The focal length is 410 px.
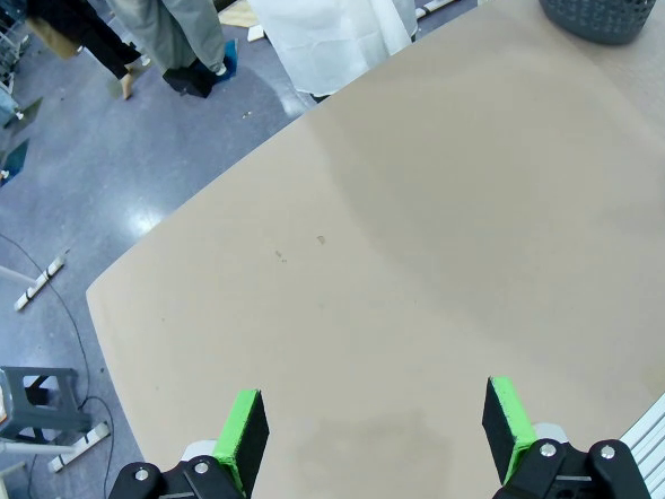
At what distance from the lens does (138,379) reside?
0.511 metres

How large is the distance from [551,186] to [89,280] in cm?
196.0

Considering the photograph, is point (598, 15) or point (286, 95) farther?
point (286, 95)

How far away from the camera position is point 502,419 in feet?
0.336

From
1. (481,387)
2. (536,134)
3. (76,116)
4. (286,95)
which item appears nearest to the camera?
(481,387)

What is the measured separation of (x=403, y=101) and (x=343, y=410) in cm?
41.1

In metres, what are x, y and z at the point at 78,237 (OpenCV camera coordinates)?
(-1.336, -0.069, 1.865)

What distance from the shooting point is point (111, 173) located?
1.946 metres

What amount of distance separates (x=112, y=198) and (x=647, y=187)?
6.981 ft

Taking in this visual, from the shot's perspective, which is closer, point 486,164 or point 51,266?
point 486,164

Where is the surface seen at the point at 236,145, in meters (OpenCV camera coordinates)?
(-0.428, -0.468, 1.755)

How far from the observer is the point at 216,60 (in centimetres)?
189.4

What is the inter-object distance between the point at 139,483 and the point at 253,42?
2288 mm

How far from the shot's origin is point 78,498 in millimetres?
1404

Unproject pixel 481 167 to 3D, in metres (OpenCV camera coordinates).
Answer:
(0.184, -0.102, 0.477)

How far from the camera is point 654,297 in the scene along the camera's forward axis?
36.4 centimetres

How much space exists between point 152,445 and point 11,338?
2117 mm

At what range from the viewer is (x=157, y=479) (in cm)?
8.2

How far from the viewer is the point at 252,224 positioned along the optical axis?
539mm

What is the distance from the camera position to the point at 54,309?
69.31 inches

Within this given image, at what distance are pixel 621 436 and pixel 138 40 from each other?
2.274 meters

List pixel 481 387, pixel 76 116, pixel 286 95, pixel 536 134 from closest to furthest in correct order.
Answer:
pixel 481 387 → pixel 536 134 → pixel 286 95 → pixel 76 116

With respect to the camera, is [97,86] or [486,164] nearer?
[486,164]
